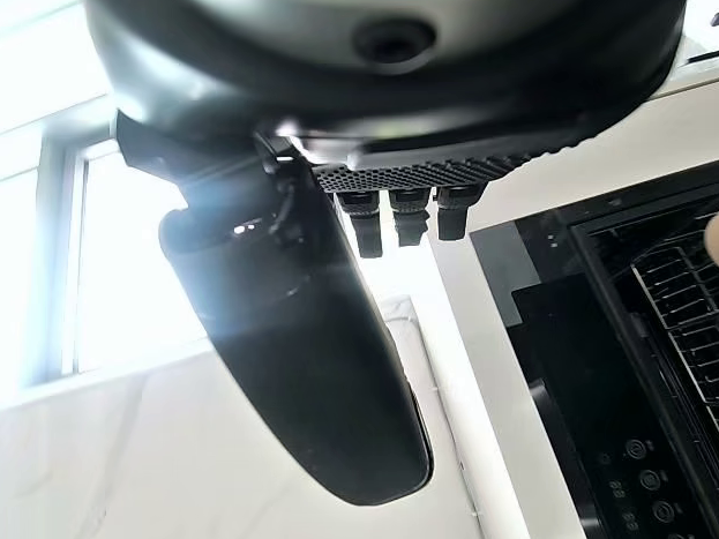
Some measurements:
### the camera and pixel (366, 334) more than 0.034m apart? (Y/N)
Y

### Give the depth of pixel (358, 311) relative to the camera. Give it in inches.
2.5in

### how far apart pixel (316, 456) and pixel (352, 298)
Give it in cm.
3.6cm

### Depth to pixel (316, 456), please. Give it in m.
0.071m

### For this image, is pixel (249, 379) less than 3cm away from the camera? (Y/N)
N

